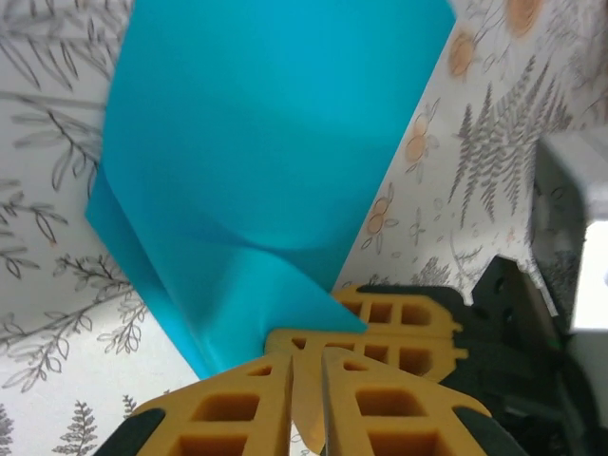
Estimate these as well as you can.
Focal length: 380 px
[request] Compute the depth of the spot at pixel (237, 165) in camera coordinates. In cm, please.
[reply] 10.8 centimetres
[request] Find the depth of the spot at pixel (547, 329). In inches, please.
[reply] 4.9 inches
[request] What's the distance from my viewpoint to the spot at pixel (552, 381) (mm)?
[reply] 110 millimetres
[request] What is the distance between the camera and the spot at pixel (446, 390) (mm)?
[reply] 68 millimetres
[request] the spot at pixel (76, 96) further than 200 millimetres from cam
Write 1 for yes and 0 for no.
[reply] 0
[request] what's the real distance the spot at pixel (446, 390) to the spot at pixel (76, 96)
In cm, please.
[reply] 9.5 centimetres
